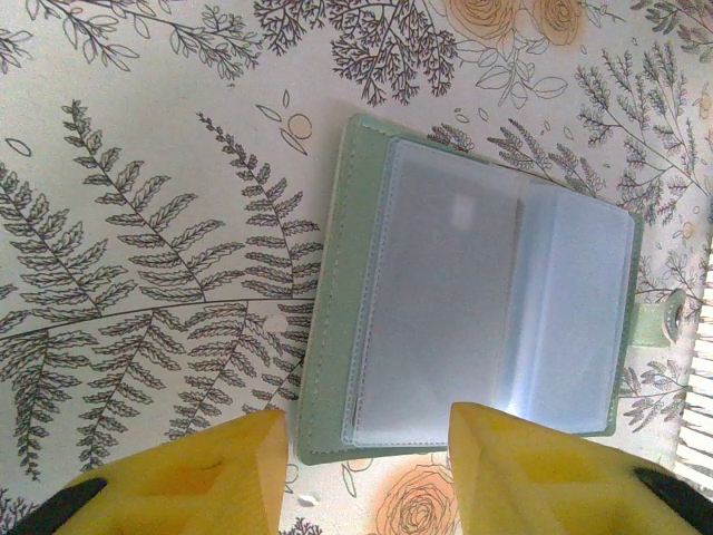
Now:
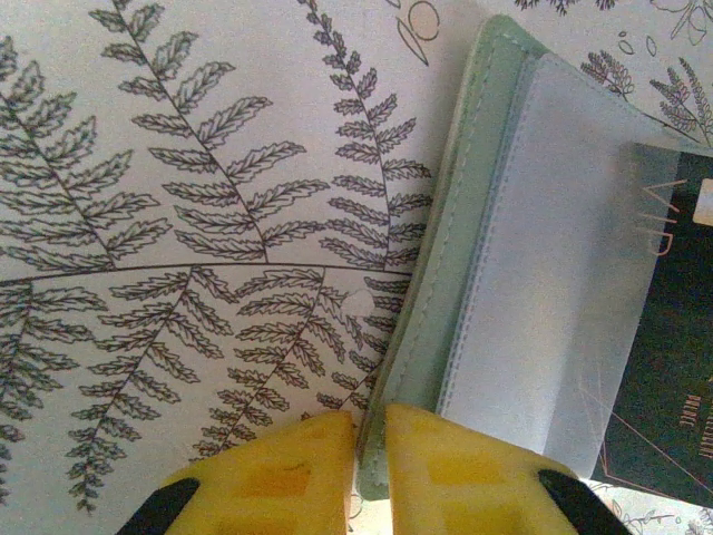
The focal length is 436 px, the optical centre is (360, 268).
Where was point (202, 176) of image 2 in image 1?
[154, 250]
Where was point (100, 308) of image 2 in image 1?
[93, 343]
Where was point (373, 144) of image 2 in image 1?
[273, 213]
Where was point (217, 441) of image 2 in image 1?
[182, 429]
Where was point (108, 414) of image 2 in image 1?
[103, 414]
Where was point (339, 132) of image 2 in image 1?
[247, 208]
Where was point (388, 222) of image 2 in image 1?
[290, 264]
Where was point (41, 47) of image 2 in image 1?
[46, 184]
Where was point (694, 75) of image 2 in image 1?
[524, 129]
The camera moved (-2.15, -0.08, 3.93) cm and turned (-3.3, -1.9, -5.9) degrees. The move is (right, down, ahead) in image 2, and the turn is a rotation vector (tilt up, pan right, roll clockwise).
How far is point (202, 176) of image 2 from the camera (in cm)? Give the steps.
Same point in image 1: (154, 250)
Lens distortion: small
Without the rotation = (154, 250) rotated by (3.3, 1.9, 5.9) degrees = (175, 205)
Shift in y = 205 - 176 = 29 px
Pixels from centre = 205 - 268 = -63 px
Depth = (focal length * move down - pixels from centre * move ahead) / shift = (436 * (-0.08) - (-63) * 3.93) / 29 = (-34.88 - (-247.59)) / 29 = 212.71 / 29 = 7.3 cm
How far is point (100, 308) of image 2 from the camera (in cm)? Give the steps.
Same point in image 1: (93, 343)
Lens distortion: small
Without the rotation = (93, 343) rotated by (3.3, 1.9, 5.9) degrees = (109, 290)
Shift in y = 290 - 308 = -18 px
Pixels from centre = 290 - 268 = 22 px
Depth = (focal length * move down - pixels from centre * move ahead) / shift = (436 * (-0.08) - 22 * 3.93) / (-18) = (-34.88 - 86.46) / (-18) = -121.34 / (-18) = 6.7 cm
